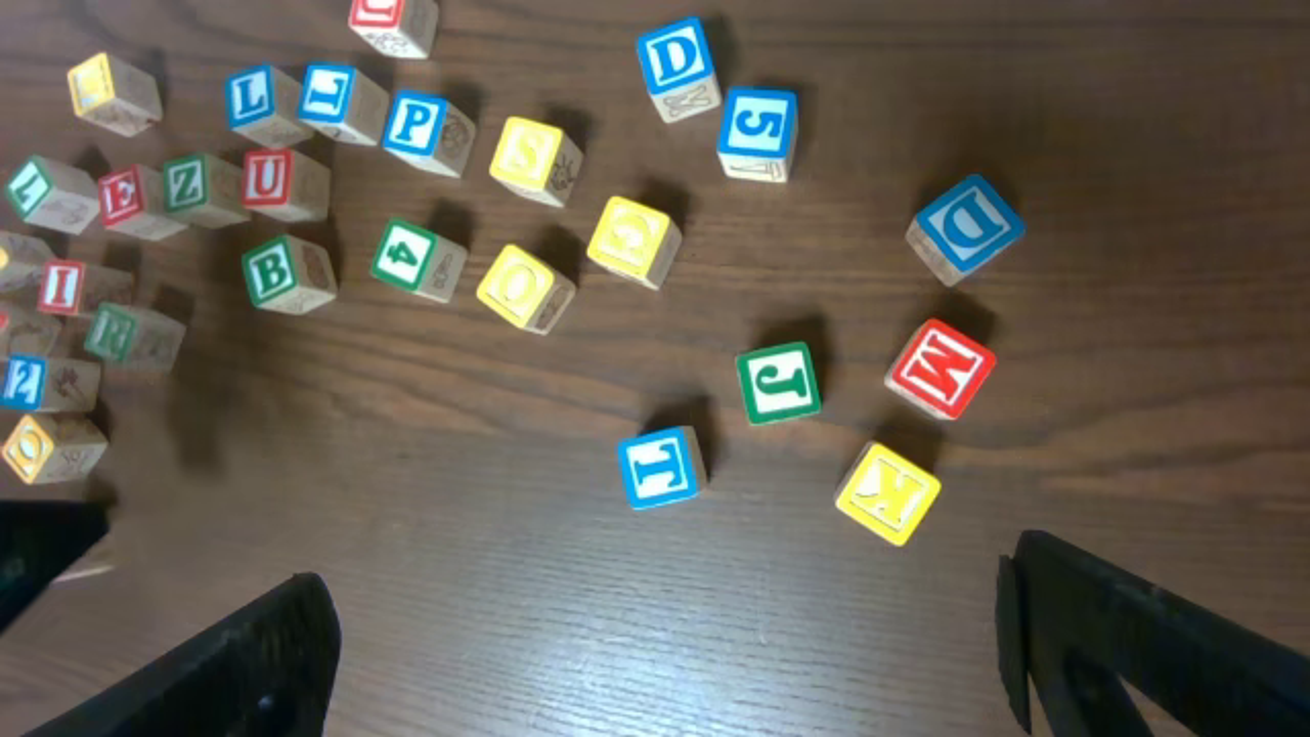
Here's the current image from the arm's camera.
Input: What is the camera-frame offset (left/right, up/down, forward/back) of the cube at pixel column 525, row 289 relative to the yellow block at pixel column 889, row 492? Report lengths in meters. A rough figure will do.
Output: left by 0.15, up by 0.08, forward by 0.04
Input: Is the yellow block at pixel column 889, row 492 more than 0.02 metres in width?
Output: yes
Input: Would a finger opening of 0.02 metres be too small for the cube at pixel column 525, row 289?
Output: yes
